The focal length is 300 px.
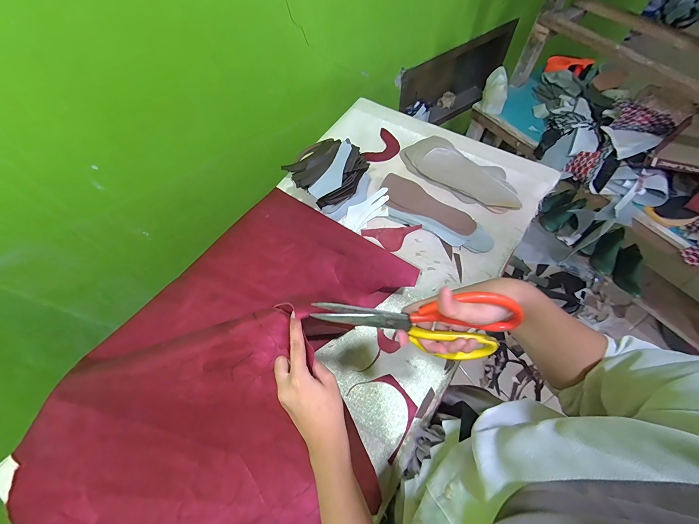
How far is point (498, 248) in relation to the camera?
27.19 inches

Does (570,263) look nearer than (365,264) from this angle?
No

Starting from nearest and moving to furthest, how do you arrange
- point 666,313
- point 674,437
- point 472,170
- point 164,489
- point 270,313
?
point 674,437
point 270,313
point 164,489
point 472,170
point 666,313

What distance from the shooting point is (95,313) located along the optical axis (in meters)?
1.232

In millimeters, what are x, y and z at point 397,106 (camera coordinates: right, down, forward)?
(208, -672, 1306)

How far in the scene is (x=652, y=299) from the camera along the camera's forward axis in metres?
1.091

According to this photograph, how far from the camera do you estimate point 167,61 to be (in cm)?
78.1

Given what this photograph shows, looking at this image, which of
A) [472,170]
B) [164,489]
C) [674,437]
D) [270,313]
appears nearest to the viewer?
[674,437]

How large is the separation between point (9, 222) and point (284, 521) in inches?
41.58

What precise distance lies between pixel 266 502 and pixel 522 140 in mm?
1171

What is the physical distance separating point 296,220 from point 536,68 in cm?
102.2

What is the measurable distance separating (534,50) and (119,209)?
1442 millimetres

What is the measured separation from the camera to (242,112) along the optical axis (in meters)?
0.956

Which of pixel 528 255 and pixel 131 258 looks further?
pixel 528 255

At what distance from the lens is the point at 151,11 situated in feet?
2.305

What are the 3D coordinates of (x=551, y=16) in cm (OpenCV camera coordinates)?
(56.7, -69.1, 84.9)

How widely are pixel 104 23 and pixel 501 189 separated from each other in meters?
0.997

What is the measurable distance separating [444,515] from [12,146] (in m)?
1.125

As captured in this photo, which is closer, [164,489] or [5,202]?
[164,489]

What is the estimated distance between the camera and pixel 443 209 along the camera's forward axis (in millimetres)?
742

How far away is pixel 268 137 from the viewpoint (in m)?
1.054

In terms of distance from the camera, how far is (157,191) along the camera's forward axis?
101.9cm

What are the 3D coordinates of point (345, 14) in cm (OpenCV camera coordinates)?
(-1.4, -77.2, 94.1)
